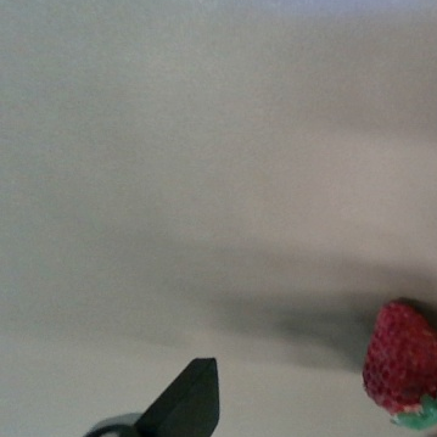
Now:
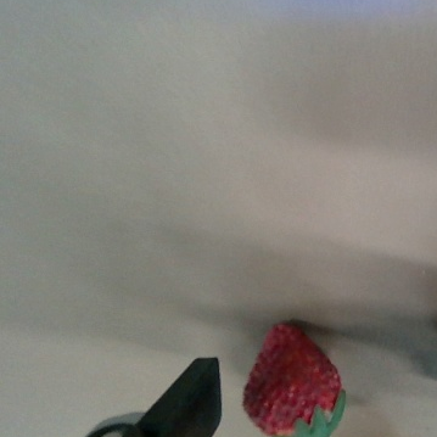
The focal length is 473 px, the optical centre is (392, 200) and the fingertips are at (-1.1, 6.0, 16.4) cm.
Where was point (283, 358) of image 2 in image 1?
[400, 335]
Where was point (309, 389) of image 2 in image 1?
[430, 365]
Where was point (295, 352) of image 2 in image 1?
[411, 329]
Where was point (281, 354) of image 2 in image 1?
[398, 331]
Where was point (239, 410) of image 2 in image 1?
[356, 391]
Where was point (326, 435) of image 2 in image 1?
out of view
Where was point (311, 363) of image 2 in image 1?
[428, 339]
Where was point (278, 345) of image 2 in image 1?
[394, 322]
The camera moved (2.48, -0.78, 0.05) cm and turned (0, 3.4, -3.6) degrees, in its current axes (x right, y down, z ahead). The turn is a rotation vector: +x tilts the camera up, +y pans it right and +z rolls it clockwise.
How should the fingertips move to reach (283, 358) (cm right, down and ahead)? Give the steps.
In image 1: (400, 335)
Lens distortion: small
With the camera's turn undone = (400, 335) rotated by (0, -3.4, 3.6) degrees = (363, 335)
Disparity in x = 363 - 283 = 80 px
Pixels from centre = 363 - 392 = -29 px
Depth = (focal length * move right - pixels from centre * move ahead) / disparity = (473 * 2.48 - (-29) * 0.05) / 80 = (1173.04 - (-1.45)) / 80 = 1174.49 / 80 = 14.7 cm
Right of the camera = (x - centre x) * depth / focal length = (283 - 392) * 14.7 / 473 = -3.4 cm
Down from the camera = (y - centre y) * depth / focal length = (358 - 200) * 14.7 / 473 = 4.9 cm
From the fingertips = (right, down, depth) - fingertips = (-3.4, 4.9, 14.7) - (-1.1, 6.0, 16.4) = (-2.3, -1.1, -1.7) cm
If I closed now, would that point be between the fingertips? maybe
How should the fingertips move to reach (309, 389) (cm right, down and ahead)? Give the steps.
In image 1: (430, 365)
Lens distortion: small
With the camera's turn undone = (430, 365) rotated by (0, -3.4, 3.6) degrees = (391, 366)
Disparity in x = 391 - 309 = 82 px
Pixels from centre = 391 - 392 = -1 px
Depth = (focal length * move right - pixels from centre * move ahead) / disparity = (473 * 2.48 - (-1) * 0.05) / 82 = (1173.04 - (-0.05)) / 82 = 1173.09 / 82 = 14.3 cm
Right of the camera = (x - centre x) * depth / focal length = (309 - 392) * 14.3 / 473 = -2.5 cm
Down from the camera = (y - centre y) * depth / focal length = (389 - 200) * 14.3 / 473 = 5.7 cm
From the fingertips = (right, down, depth) - fingertips = (-2.5, 5.7, 14.3) - (-1.1, 6.0, 16.4) = (-1.4, -0.3, -2.1) cm
If I closed now, would that point be between the fingertips? yes
